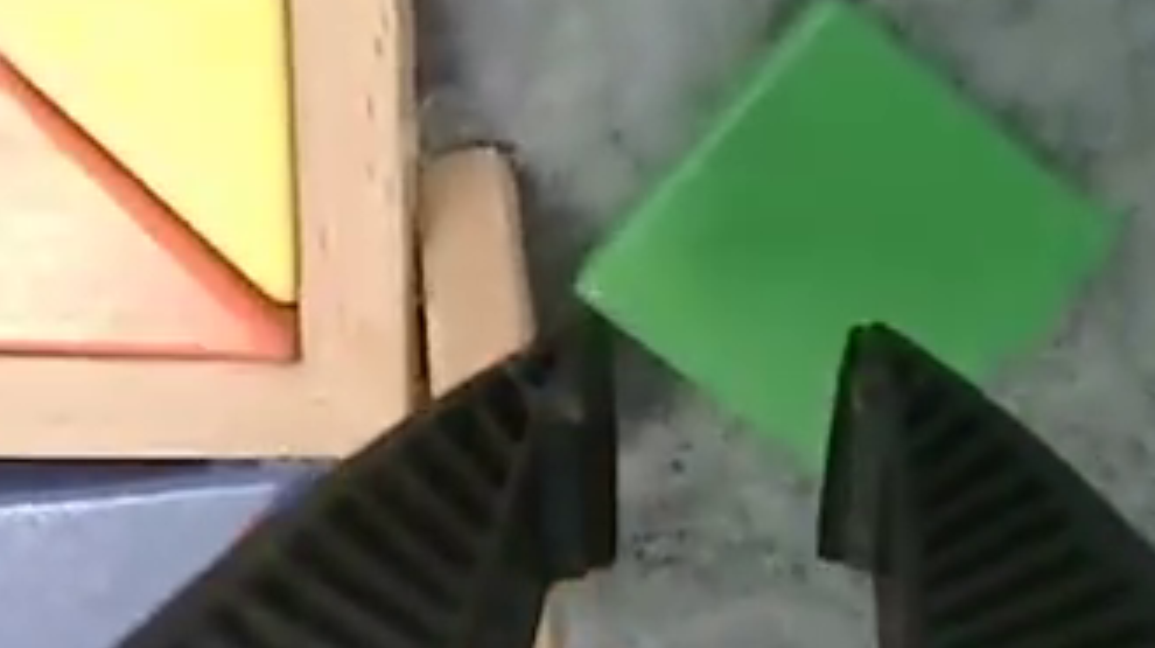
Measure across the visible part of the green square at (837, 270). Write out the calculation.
Physical span ≈ 3.5 cm
Opposite edges: (722, 407), (975, 107)
Span in pixels = √((975 − 722)² + (407 − 107)²) = 392 px
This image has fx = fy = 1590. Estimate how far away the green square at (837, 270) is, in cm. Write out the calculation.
Distance from the camera = focal length × physical span / span in pixels = 1590 × 3.5 / 392 = 14.2 cm
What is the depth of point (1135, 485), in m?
0.154
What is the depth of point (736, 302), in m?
0.142
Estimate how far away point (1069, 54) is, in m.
0.144
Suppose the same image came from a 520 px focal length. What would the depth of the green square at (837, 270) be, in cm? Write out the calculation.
Distance from the camera = focal length × physical span / span in pixels = 520 × 3.5 / 392 = 4.6 cm
